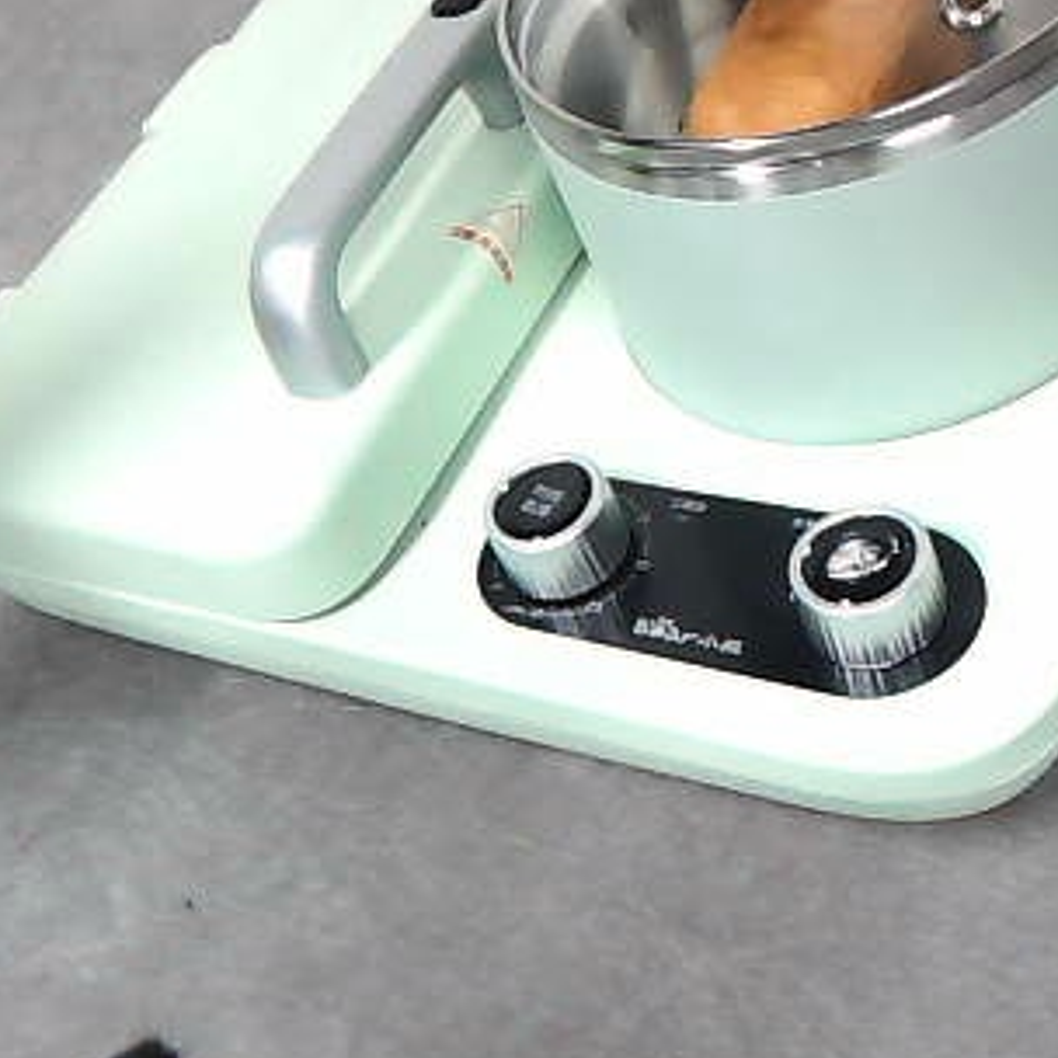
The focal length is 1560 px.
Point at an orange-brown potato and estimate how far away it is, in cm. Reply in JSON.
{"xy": [840, 36], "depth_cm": 35.5}
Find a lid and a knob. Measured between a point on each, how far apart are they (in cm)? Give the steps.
Lid: pixel (715, 40), depth ≈ 39.3 cm
Knob: pixel (861, 569), depth ≈ 35.5 cm
Gap across the image ≈ 13.9 cm
Depth gap = 39.3 - 35.5 = 3.8 cm
Total distance = √(gap across the image² + depth gap²) = √(13.9² + 3.8²) = 14.4 cm
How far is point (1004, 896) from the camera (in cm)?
37.9
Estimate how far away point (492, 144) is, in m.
0.449
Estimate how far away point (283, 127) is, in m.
0.501
